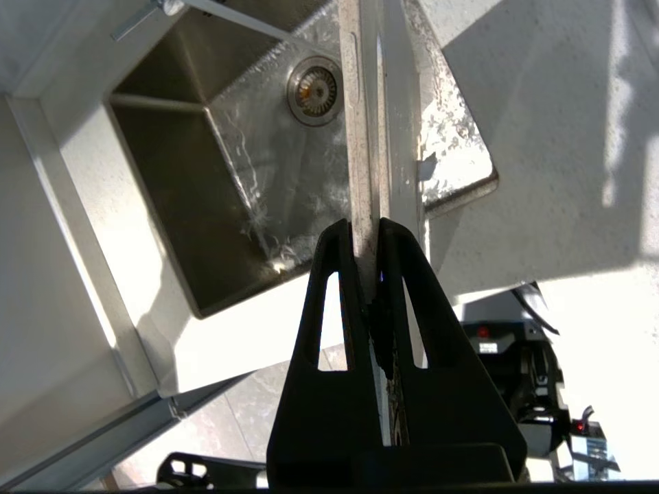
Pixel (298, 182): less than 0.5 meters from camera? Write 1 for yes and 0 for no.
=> 0
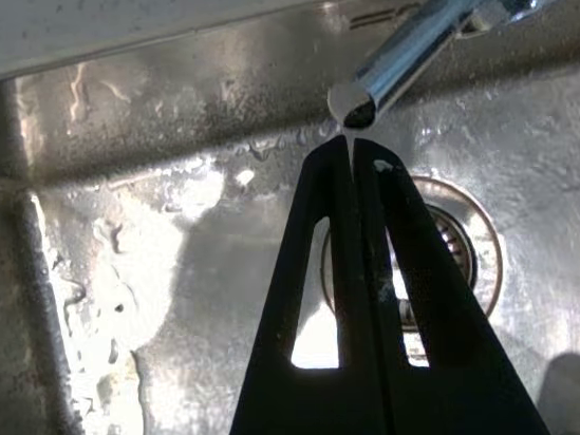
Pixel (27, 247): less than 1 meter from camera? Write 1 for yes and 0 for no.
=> 1
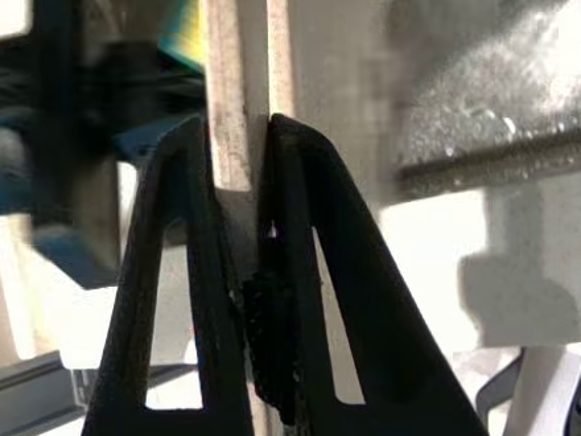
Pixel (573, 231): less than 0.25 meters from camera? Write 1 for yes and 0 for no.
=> 0
